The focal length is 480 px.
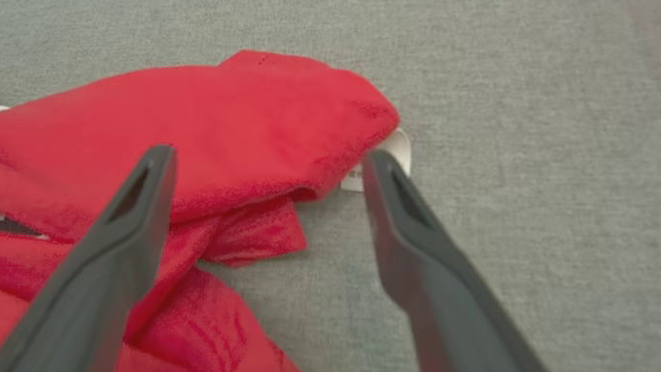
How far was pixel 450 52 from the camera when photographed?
8.18 inches

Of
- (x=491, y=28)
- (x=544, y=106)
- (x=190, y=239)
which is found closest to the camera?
(x=190, y=239)

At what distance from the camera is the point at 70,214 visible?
0.453 ft

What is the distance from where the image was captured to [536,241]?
0.549ft

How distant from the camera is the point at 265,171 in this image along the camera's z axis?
0.144 m

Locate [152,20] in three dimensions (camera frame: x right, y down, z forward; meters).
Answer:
(-0.096, -0.089, 0.239)

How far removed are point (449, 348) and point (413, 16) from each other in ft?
0.601

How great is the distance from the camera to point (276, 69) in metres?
0.174

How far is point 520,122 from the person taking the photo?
0.617 feet

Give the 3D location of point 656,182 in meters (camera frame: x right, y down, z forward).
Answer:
(0.111, -0.002, 0.174)

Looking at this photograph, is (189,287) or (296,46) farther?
(296,46)

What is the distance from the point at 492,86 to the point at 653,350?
0.338ft

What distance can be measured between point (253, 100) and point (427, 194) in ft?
0.234

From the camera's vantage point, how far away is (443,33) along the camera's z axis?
0.213 metres

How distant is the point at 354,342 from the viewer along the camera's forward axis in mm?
159

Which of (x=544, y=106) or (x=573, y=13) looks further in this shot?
(x=573, y=13)

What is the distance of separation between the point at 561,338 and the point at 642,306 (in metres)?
0.027

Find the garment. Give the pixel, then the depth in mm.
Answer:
(45, 208), 137 mm
